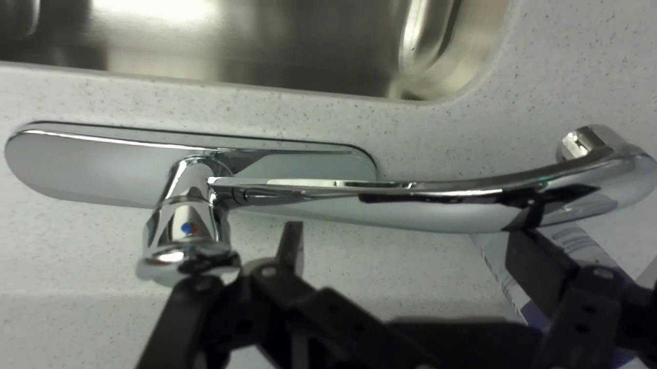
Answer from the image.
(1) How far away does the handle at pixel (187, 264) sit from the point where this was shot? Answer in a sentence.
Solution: The depth is 7.1 in.
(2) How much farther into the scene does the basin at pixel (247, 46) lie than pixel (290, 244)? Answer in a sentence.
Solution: The basin at pixel (247, 46) is 9.4 in farther back.
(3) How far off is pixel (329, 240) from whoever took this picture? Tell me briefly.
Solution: About 12.9 in from the camera.
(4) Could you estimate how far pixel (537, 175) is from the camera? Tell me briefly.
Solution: Somewhere near 5.5 in.
